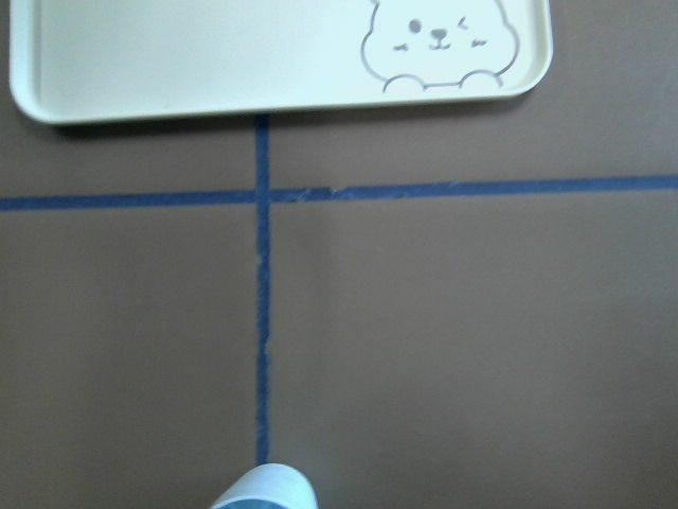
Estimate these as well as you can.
Q1. From where this photo was taken, how far away is the spot at pixel (x=59, y=71)?
A1. 0.352 m

Q2. Is the spot at pixel (x=415, y=22) more distant from the camera than 0.8 m? Write 1 for yes and 0 for no.
A2. 0

Q3. How far apart, point to point, are the spot at pixel (x=428, y=321) and the spot at pixel (x=220, y=330)?
A3. 0.143 m

Q4. Looking at this photo, what's the depth of the spot at pixel (x=451, y=74)?
A4. 0.350 m

Q5. Are the camera and the spot at pixel (x=220, y=330) separated by more than 0.8 m? Write 1 for yes and 0 for no.
A5. 0

Q6. Please tell me the depth of the spot at pixel (x=428, y=321) as seen from the camera.
A6. 0.338 m

